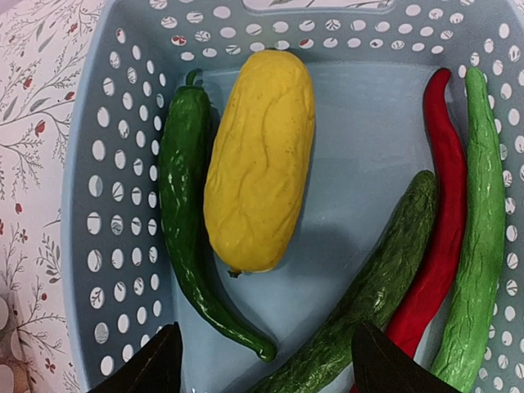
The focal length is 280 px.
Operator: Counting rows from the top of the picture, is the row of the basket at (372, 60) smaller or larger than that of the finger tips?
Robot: smaller
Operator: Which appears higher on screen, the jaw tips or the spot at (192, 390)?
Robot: the jaw tips
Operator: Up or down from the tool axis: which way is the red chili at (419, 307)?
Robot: down
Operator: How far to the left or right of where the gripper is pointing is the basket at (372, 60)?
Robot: right: 7.1 centimetres
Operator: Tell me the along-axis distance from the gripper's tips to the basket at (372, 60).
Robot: 12.0 centimetres
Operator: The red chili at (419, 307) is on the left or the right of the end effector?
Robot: right
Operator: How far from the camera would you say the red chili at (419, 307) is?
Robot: 12.5 centimetres
